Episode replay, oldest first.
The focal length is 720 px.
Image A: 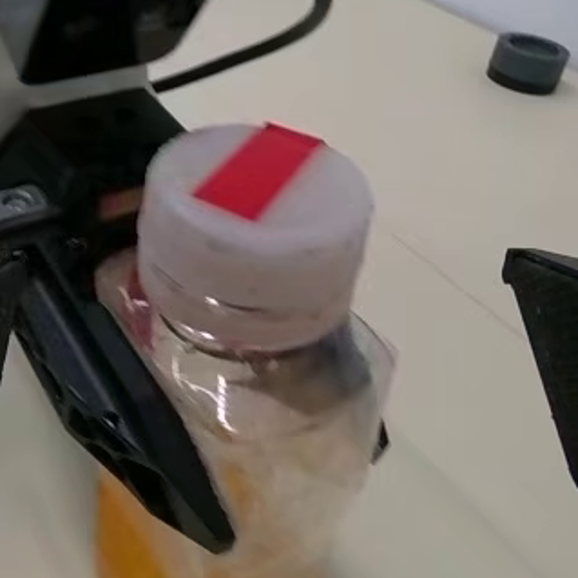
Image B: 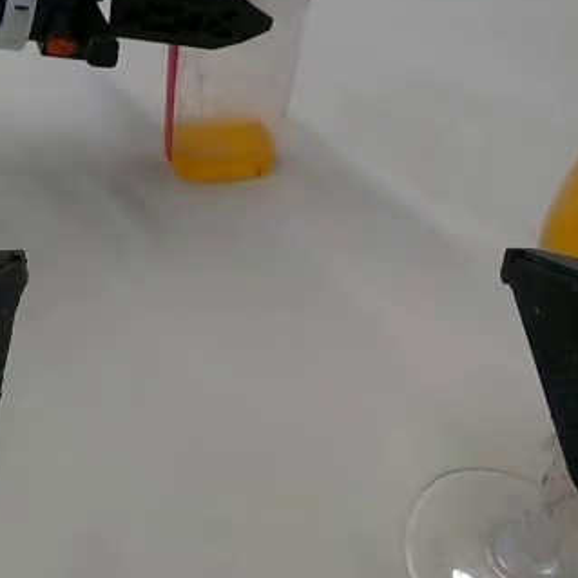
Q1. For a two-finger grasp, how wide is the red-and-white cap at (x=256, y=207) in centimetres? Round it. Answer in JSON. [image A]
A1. {"value_cm": 4}

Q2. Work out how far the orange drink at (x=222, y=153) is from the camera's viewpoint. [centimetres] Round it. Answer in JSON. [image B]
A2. {"value_cm": 37}

